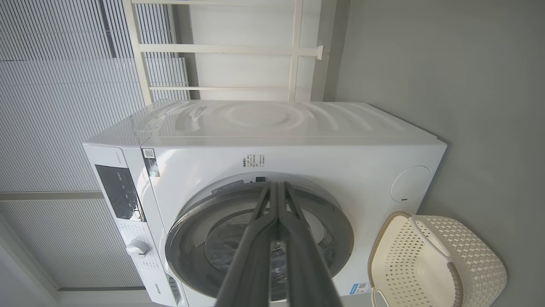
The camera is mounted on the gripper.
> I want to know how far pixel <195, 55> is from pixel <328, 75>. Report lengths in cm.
70.1
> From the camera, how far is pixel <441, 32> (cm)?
46.4
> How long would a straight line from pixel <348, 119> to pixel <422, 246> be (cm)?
38.4
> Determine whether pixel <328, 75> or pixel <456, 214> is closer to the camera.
pixel <456, 214>
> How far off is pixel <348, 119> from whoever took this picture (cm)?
58.2
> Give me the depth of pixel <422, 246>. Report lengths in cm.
52.2
